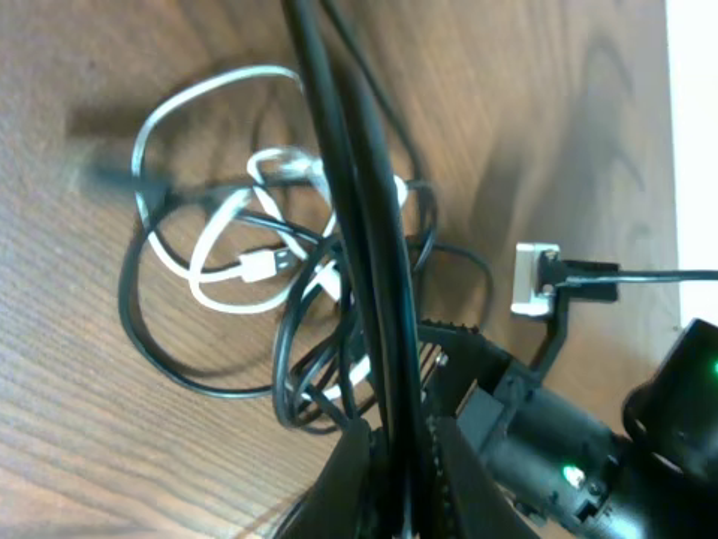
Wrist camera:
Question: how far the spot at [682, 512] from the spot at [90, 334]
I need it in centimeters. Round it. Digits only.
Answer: 27

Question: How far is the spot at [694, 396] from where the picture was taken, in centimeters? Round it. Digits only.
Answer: 19

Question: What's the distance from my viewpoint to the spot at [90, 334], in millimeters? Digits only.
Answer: 219

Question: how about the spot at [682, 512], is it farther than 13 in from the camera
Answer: no

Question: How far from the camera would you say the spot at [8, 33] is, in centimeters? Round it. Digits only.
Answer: 17

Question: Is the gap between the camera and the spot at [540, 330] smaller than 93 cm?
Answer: yes

